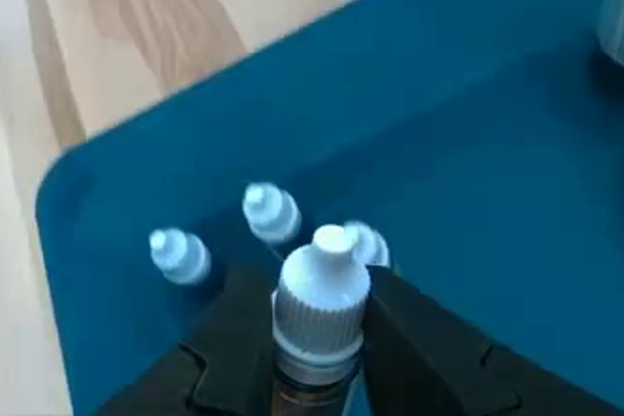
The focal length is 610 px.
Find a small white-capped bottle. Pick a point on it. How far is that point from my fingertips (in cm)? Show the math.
Where the fingertips would meet: at (315, 288), depth: about 10.9 cm
Small white-capped bottle: at (267, 202), depth: about 20.2 cm
Ahead = object depth - fingertip depth = 20.2 - 10.9 = 9.3 cm
Right of the fingertips: about -0.7 cm
Down from the fingertips: about -1.3 cm
Distance = sqrt(ahead^2 + right^2 + down^2) = sqrt(9.3^2 + (-0.7)^2 + (-1.3)^2) = 9.4 cm
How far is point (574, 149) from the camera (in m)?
0.220
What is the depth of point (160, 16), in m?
0.320
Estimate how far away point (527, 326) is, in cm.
20.3
